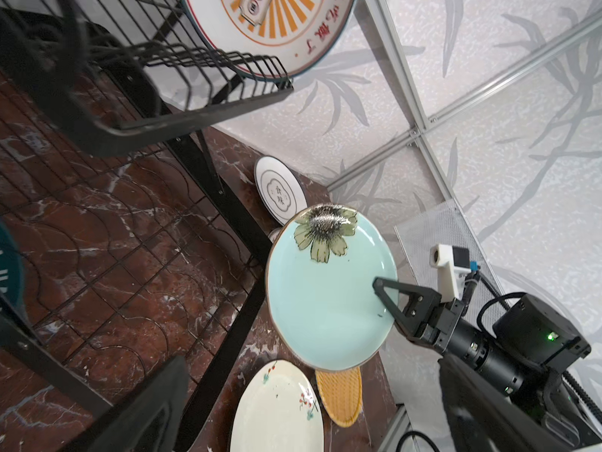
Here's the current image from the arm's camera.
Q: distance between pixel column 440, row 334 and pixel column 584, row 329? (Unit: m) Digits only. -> 0.582
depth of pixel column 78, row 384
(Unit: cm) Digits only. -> 20.1
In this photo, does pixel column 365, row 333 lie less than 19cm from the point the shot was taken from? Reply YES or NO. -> NO.
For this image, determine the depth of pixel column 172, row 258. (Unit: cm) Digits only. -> 36.4
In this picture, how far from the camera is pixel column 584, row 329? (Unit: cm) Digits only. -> 56.6
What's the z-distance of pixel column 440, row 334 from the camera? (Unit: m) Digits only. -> 0.299
